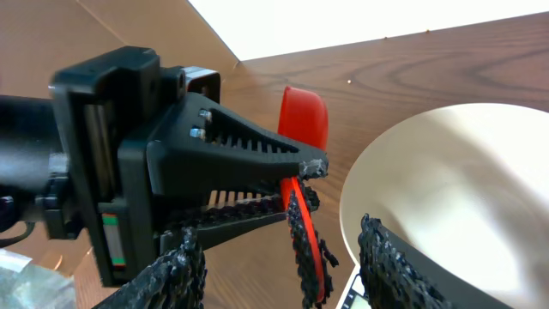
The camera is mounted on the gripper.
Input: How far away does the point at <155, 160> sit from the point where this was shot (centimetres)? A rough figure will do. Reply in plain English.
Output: I'd say 9 centimetres.
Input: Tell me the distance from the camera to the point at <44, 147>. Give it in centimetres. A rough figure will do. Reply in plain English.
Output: Maybe 10 centimetres.
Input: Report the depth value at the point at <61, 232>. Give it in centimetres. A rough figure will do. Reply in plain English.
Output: Close to 10 centimetres.
